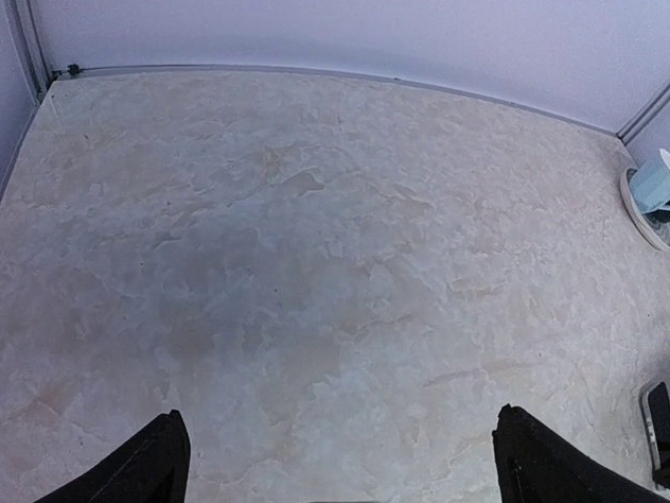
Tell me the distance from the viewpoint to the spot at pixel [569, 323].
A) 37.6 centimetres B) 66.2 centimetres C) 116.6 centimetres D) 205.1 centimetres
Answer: A
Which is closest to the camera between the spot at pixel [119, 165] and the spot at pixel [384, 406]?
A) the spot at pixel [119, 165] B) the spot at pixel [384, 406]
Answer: B
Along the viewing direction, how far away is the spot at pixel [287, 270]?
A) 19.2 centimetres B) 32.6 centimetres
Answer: B
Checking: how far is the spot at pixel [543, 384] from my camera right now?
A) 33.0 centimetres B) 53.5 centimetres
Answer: A
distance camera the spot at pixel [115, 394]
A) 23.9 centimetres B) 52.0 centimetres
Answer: A
